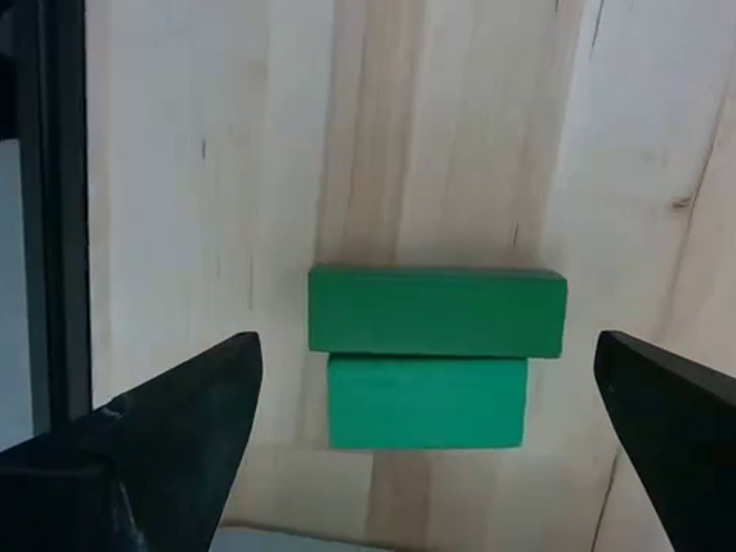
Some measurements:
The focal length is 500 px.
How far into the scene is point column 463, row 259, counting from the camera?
15.4cm
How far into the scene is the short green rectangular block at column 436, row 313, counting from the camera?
14.5cm
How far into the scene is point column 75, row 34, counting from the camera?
14.6cm
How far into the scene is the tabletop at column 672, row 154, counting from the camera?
14.4cm
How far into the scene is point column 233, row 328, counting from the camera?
16.4cm
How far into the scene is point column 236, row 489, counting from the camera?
17.7cm
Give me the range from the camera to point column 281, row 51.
14.4cm
